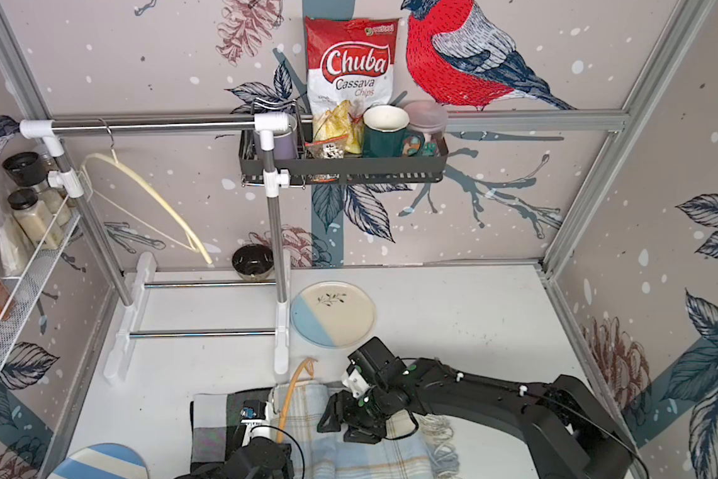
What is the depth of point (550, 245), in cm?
123.2
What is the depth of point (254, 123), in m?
0.744
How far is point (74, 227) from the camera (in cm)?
87.4
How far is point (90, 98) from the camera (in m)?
0.922
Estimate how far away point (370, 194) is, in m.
1.151
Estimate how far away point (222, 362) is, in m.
1.052
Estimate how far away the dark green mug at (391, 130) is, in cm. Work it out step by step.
Opposite edges: (362, 130), (420, 130)
Real span ≈ 10.9 cm
Span in the image = 420 - 362 = 58 px
Focal length ≈ 460 px
Distance = focal length · real span / span in the image = 460 · 10.9 / 58 = 86.4 cm
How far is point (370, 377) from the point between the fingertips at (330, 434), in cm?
18.6
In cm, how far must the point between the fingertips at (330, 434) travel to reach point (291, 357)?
22.0
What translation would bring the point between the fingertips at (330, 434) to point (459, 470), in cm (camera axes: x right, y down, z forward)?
24.7, 6.8, -0.3
